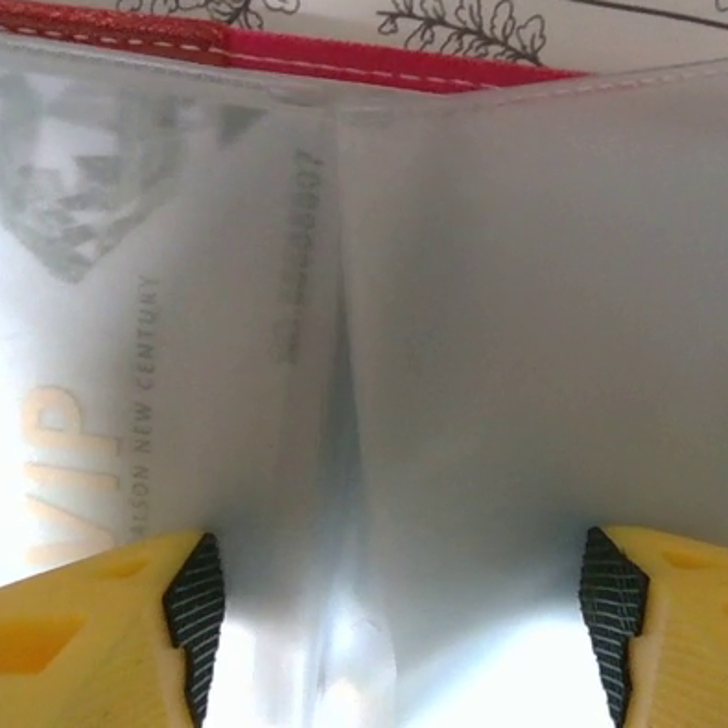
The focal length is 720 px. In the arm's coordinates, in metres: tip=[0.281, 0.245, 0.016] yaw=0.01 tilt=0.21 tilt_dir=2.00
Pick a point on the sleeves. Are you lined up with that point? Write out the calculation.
Sleeves: pixel (391, 620)
Spot straight below the gripper: (405, 559)
Error right in the picture ~ -0.002 m
Error up in the picture ~ -0.007 m
Picture right, in the arm's axes = (cos(yaw), sin(yaw)) = (cos(0.01), sin(0.01)) = (1.000, 0.010)
Picture up, in the arm's axes = (-sin(yaw), cos(yaw)) = (-0.010, 1.000)
Move = error right * picture right + error up * picture up = -0.002 * (1.000, 0.010) + (-0.007) * (-0.010, 1.000) = (-0.002, -0.007) m
Target = tip + move = (0.281, 0.245) + (-0.002, -0.007) = (0.279, 0.238) m
Distance to move = sqrt((-0.002)**2 + (-0.007)**2) = 0.007 m
Lined up (within 0.02 m)? 0.007 < 0.02, so yes
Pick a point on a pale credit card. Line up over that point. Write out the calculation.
Pale credit card: pixel (43, 323)
Spot straight below the gripper: (405, 559)
Error right in the picture ~ -0.042 m
Error up in the picture ~ 0.033 m
Picture right, in the arm's axes = (cos(yaw), sin(yaw)) = (cos(0.01), sin(0.01)) = (1.000, 0.010)
Picture up, in the arm's axes = (-sin(yaw), cos(yaw)) = (-0.010, 1.000)
Move = error right * picture right + error up * picture up = -0.042 * (1.000, 0.010) + 0.033 * (-0.010, 1.000) = (-0.042, 0.033) m
Target = tip + move = (0.281, 0.245) + (-0.042, 0.033) = (0.239, 0.278) m
Distance to move = sqrt((-0.042)**2 + 0.033**2) = 0.053 m
Lined up already (within 0.02 m)? 0.053 >= 0.02, so no
